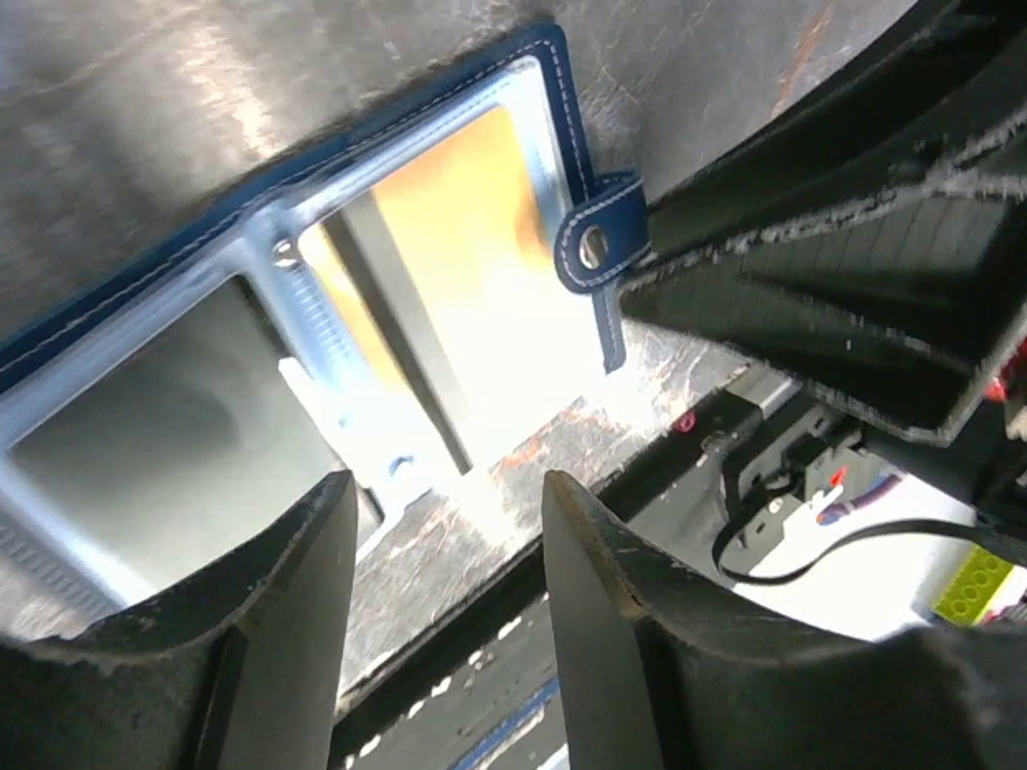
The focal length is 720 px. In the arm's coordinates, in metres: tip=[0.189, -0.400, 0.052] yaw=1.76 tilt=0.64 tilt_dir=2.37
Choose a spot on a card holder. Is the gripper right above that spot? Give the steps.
Card holder: at (361, 328)
Where the gripper would land: (373, 411)
Offset right in the picture ≈ -0.001 m
Offset up in the picture ≈ 0.023 m
Picture right, in the arm's axes = (cos(yaw), sin(yaw)) = (cos(1.76), sin(1.76)) = (-0.188, 0.982)
Picture up, in the arm's axes = (-sin(yaw), cos(yaw)) = (-0.982, -0.188)
Move = offset right · picture right + offset up · picture up = -0.001 · (-0.188, 0.982) + 0.023 · (-0.982, -0.188) = (-0.022, -0.005) m
New position = tip + move = (0.189, -0.400) + (-0.022, -0.005) = (0.167, -0.405) m
Distance to move = √((-0.022)² + (-0.005)²) = 0.023 m
Lined up (within 0.02 m)? 0.023 ≥ 0.02, so no
